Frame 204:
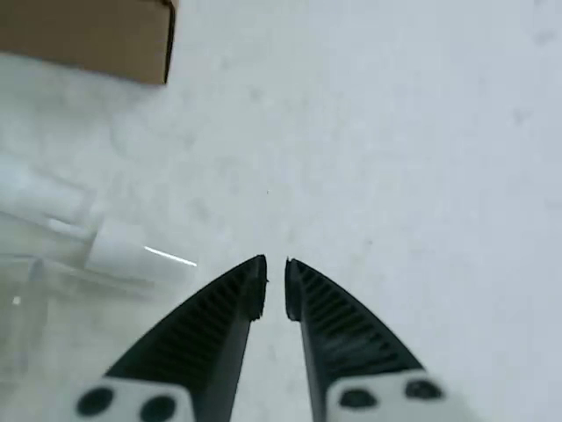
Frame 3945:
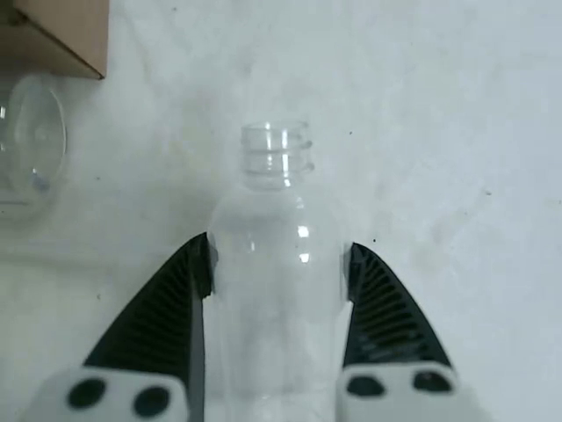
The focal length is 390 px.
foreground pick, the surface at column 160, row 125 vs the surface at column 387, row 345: the surface at column 387, row 345
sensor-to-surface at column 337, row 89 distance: 15.7 centimetres
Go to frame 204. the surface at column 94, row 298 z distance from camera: 16.5 centimetres
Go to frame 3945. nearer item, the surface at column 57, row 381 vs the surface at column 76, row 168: the surface at column 57, row 381
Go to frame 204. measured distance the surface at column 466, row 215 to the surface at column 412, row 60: 11.4 centimetres
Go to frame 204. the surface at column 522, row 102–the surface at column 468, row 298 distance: 17.4 centimetres
